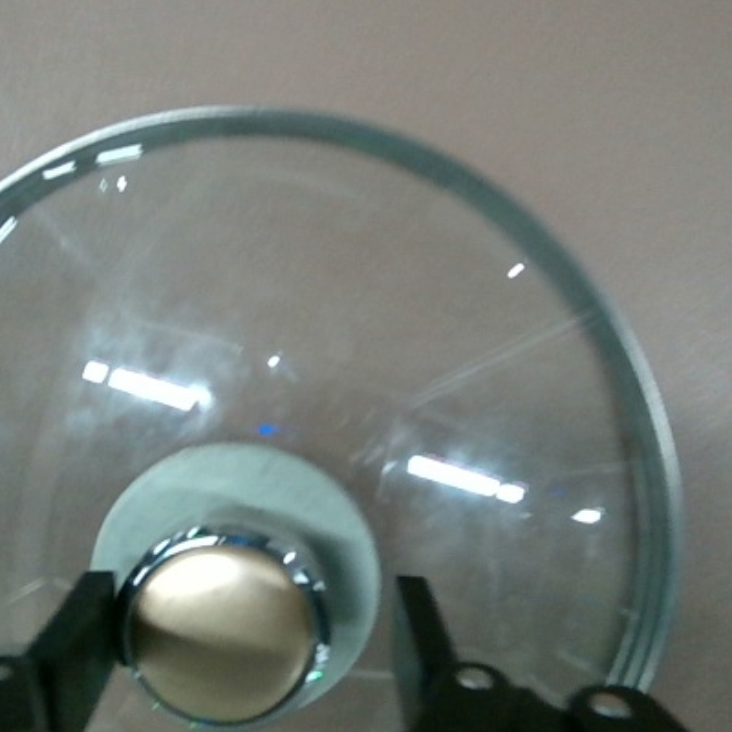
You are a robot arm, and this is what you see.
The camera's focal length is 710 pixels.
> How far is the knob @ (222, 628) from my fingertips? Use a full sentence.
From the end effector fingertips to the knob @ (222, 628) it is 21 mm.
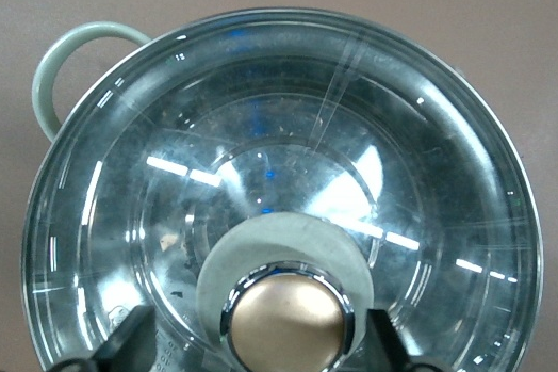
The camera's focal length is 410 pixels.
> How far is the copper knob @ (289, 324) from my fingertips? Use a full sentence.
From the end effector fingertips to the copper knob @ (289, 324) it is 38 mm.
